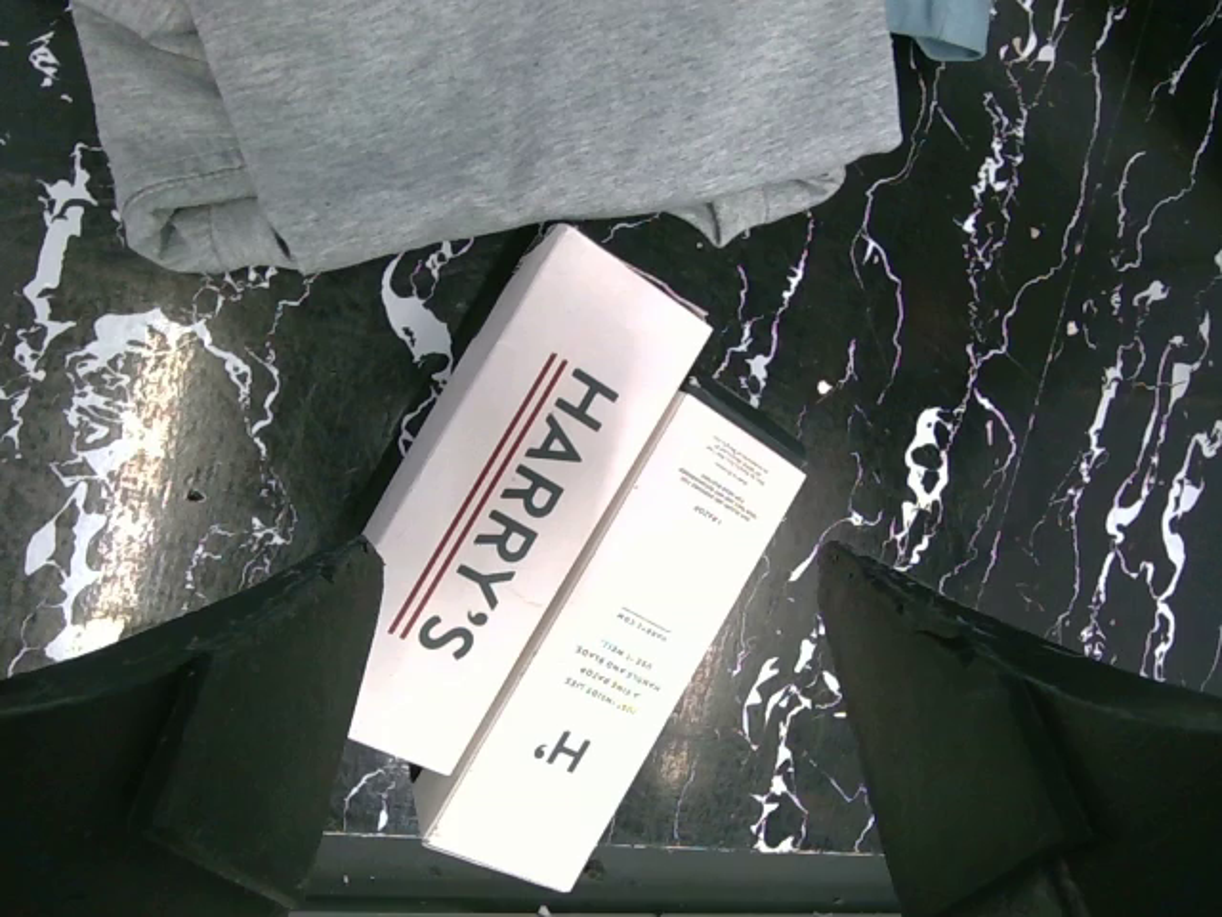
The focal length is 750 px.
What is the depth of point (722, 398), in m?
0.247
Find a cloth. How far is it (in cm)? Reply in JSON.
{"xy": [312, 134], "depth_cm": 19.9}
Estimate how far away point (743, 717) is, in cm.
30.3
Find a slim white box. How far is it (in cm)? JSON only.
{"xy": [548, 409], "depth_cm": 22.2}
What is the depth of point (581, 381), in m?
0.225
